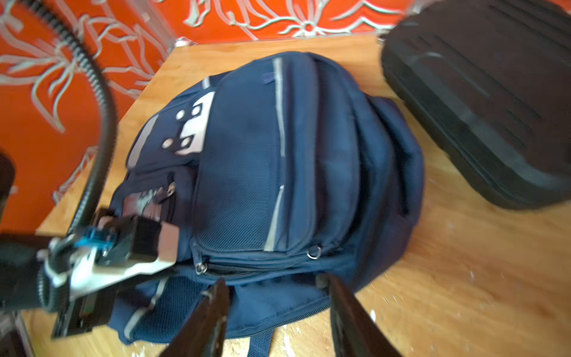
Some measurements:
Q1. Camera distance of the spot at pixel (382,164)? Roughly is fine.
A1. Maybe 7 inches.

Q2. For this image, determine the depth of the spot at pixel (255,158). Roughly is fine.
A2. 9 inches from the camera.

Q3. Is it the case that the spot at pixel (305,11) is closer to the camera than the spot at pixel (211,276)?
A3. no

